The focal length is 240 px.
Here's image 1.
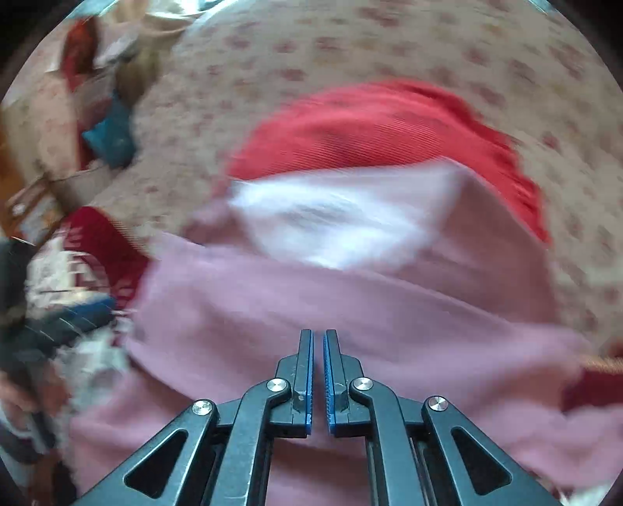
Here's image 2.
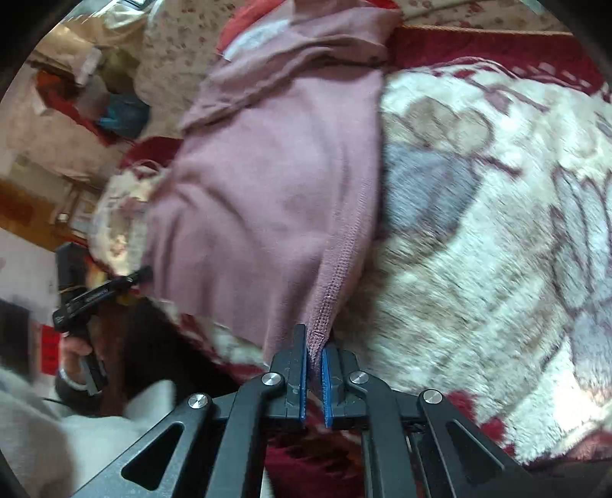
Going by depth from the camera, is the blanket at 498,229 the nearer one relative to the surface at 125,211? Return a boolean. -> true
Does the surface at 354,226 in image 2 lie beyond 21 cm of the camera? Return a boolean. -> false
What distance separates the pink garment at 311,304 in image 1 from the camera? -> 12.8 cm
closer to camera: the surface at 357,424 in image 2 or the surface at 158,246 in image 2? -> the surface at 357,424 in image 2
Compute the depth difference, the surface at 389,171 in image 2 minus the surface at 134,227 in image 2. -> -32.1 cm
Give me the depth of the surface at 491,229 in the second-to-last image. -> 10.8 cm
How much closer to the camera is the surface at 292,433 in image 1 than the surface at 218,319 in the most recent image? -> 15.1 cm
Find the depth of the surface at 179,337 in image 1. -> 13.8 cm
